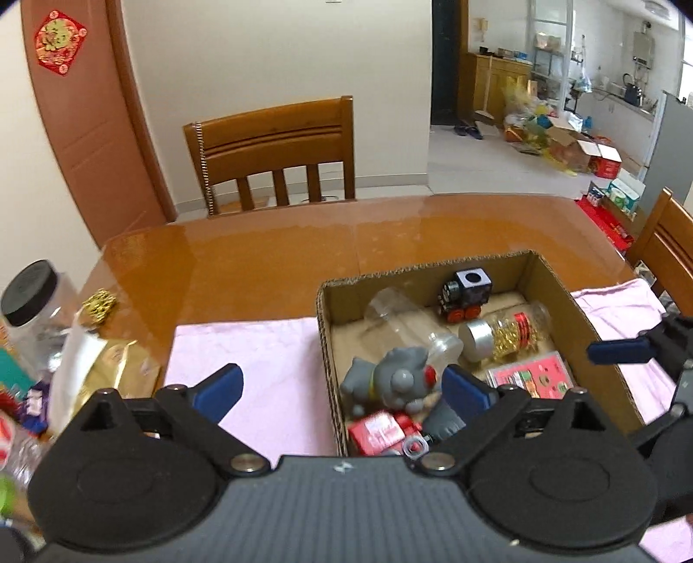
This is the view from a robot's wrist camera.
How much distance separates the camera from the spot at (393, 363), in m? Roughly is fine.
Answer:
0.24m or so.
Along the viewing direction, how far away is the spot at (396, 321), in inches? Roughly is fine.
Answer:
The depth is 11in.
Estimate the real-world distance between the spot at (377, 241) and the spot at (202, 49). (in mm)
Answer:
About 1750mm.
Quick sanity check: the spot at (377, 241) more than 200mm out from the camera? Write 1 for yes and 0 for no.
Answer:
1
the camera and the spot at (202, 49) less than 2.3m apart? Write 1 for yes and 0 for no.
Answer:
1
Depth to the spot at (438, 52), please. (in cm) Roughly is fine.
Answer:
The spot at (438, 52) sits about 280cm away.
